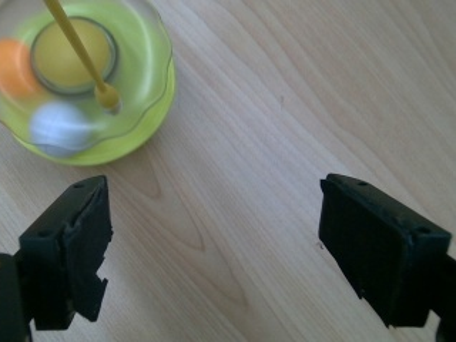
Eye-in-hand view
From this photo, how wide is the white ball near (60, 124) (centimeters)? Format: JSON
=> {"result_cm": 2.5}
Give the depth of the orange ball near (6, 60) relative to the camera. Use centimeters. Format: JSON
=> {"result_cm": 13.0}
